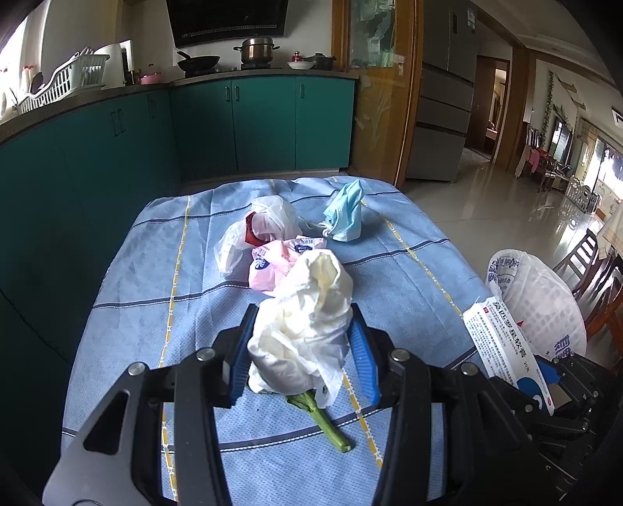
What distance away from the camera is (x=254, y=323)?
10.4 centimetres

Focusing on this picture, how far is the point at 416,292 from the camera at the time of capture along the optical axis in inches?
10.09

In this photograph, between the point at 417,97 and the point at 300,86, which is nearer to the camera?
the point at 417,97

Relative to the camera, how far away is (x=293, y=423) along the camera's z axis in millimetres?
151

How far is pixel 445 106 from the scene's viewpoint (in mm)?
1391

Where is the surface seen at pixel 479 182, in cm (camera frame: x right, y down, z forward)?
(199.4, -76.5, 208.4)

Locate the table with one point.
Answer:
(129, 296)

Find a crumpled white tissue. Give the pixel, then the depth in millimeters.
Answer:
(308, 323), 100 millimeters

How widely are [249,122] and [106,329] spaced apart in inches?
61.60

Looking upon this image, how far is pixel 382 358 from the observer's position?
75 mm

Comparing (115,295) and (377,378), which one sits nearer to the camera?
(377,378)

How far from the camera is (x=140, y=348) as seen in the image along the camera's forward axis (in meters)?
0.19

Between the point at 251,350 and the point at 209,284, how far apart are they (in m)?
0.18

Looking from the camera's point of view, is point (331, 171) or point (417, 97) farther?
point (331, 171)

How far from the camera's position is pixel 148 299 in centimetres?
23.7

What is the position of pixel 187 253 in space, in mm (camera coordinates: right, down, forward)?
(-157, 5, 302)

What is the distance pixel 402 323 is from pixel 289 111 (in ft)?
5.24

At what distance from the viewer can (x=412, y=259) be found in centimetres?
30.3

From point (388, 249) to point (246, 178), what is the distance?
1541 millimetres
